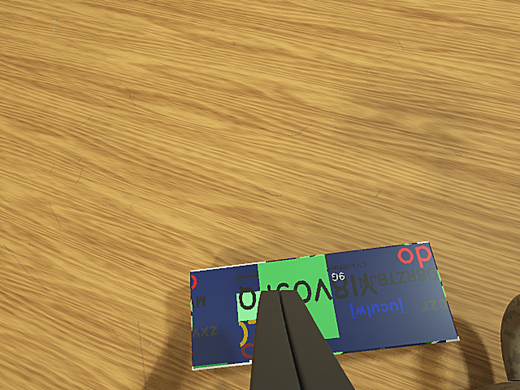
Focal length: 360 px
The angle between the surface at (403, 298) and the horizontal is 0°.
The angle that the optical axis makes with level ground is 66°.
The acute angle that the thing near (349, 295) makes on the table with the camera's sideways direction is 6°.
